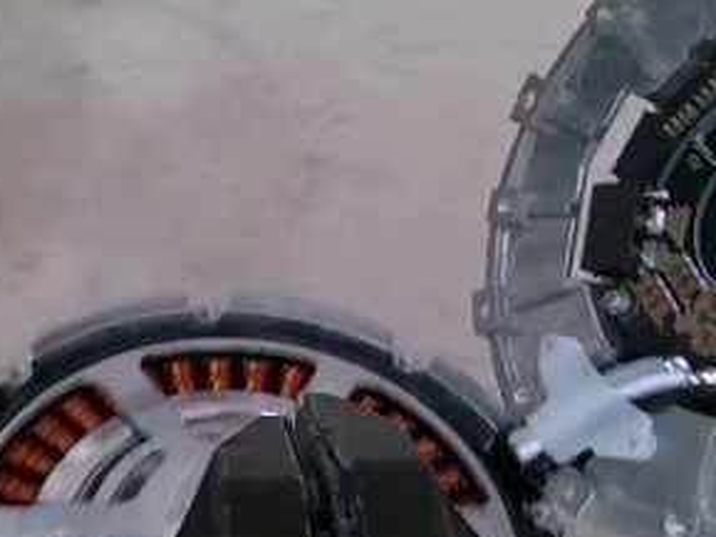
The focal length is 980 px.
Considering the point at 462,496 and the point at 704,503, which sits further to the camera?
the point at 462,496

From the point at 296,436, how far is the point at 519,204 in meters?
0.08

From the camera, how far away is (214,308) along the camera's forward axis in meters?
0.17

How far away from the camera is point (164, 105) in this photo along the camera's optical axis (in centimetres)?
26.9

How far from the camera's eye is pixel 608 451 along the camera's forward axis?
0.450ft

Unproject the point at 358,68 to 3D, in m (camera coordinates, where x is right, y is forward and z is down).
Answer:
(-0.001, 0.296, -0.058)

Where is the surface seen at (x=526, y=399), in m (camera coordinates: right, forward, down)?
(0.025, 0.150, 0.020)

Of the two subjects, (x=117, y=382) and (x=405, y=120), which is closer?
(x=117, y=382)

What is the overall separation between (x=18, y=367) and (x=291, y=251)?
0.09 m

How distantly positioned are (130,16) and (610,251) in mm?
206

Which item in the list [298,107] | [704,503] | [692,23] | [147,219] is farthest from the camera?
[298,107]

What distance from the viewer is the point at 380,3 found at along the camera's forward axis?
1.084 feet

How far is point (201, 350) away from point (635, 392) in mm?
68

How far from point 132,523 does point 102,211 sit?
11.1 cm

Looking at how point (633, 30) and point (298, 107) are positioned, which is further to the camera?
point (298, 107)

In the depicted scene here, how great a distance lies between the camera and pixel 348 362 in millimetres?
163

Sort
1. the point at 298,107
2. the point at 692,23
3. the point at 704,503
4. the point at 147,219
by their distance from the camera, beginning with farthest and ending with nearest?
1. the point at 298,107
2. the point at 147,219
3. the point at 692,23
4. the point at 704,503

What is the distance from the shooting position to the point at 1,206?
0.23 meters

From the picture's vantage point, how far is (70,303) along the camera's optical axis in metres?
0.20

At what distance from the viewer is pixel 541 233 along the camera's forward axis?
0.519 ft

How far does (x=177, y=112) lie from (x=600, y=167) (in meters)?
0.14

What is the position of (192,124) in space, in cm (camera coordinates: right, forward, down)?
(-4.5, 26.3, -3.8)

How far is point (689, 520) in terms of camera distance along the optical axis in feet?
0.42
